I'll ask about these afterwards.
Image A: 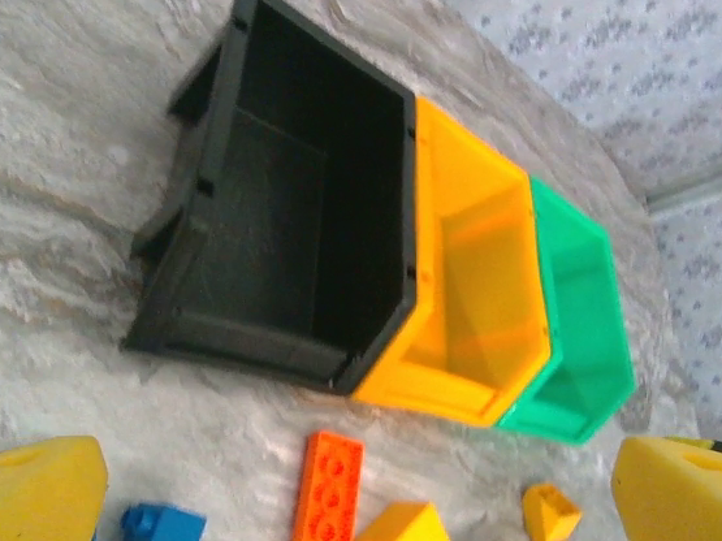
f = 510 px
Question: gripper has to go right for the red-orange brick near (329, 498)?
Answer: No

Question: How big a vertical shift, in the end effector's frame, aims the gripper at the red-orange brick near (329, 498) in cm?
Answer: down 15.4

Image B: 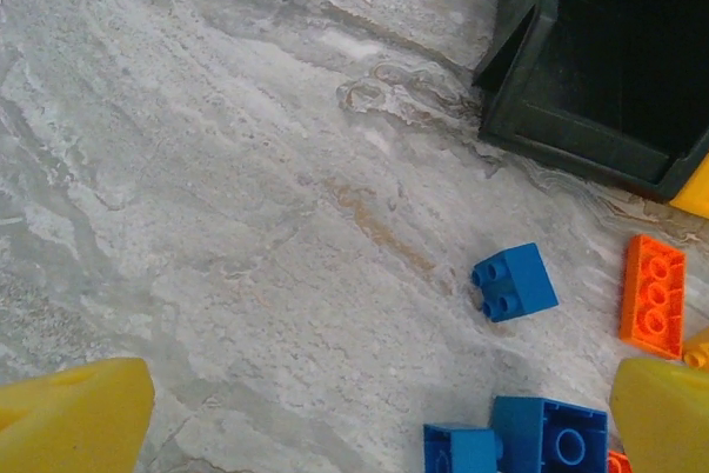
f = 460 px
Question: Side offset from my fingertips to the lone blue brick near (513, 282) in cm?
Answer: right 6.2

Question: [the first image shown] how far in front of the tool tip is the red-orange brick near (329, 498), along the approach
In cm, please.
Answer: 12.5

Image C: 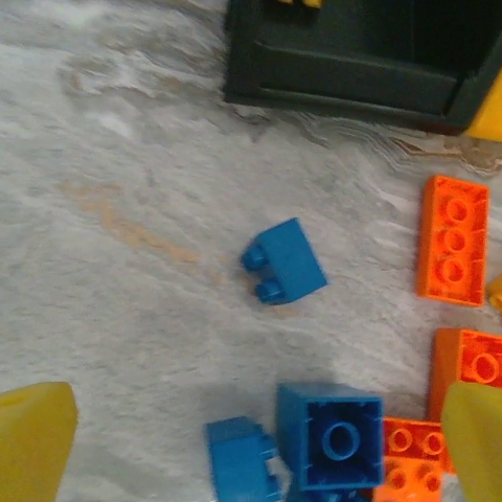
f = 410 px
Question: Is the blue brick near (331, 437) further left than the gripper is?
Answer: No

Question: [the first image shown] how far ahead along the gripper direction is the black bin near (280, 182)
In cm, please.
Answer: 24.6

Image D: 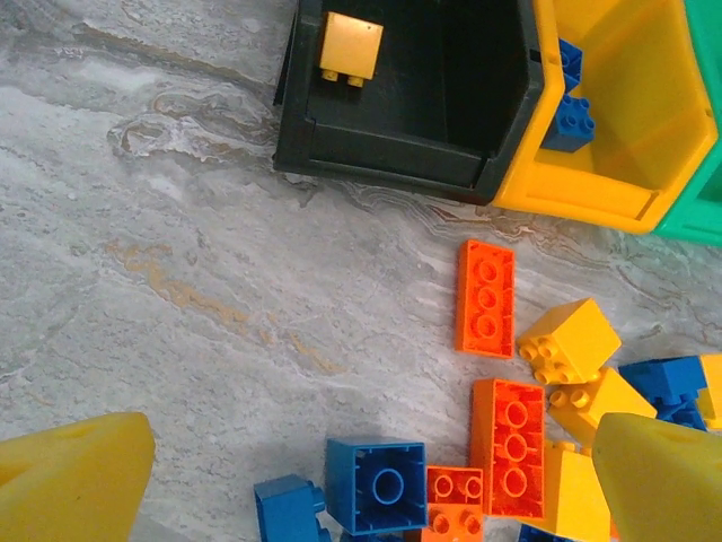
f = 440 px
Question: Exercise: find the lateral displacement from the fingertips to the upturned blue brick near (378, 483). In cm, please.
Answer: right 0.3

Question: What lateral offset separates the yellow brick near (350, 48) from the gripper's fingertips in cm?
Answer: left 1.3

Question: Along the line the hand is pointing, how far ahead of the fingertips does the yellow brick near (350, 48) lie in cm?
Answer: 20.6

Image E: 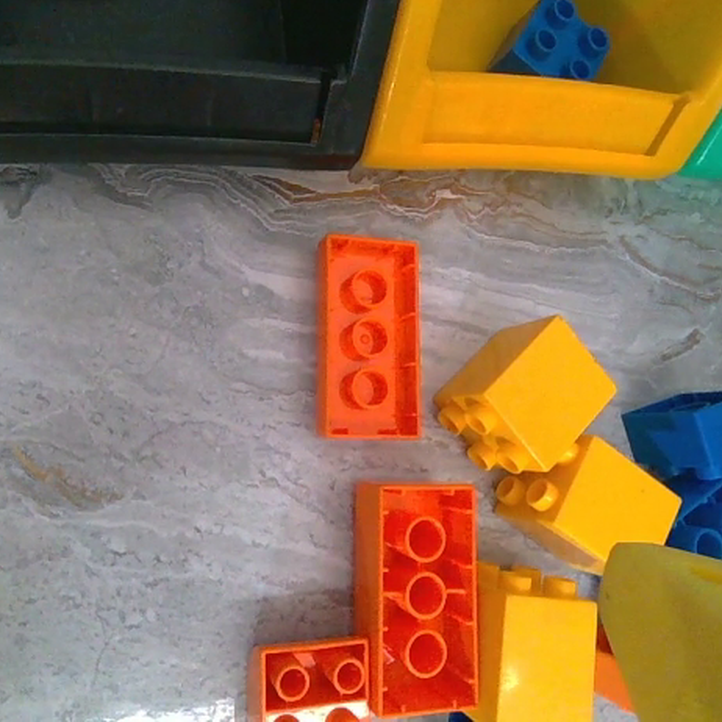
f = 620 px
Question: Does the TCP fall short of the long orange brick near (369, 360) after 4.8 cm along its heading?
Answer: Yes

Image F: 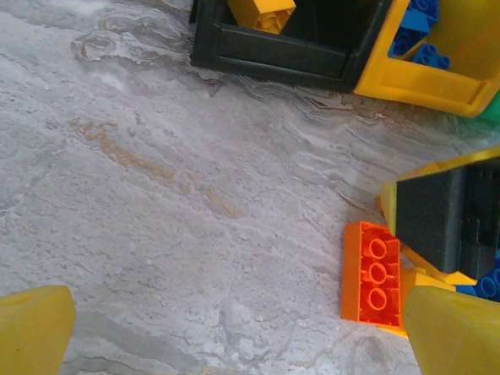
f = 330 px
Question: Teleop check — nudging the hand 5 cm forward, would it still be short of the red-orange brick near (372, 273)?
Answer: Yes

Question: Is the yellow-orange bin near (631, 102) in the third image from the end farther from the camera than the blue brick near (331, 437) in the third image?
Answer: Yes

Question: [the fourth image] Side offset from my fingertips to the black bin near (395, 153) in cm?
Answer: right 1.1

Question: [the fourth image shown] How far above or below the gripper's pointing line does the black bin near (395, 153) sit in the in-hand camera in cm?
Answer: up 3.0

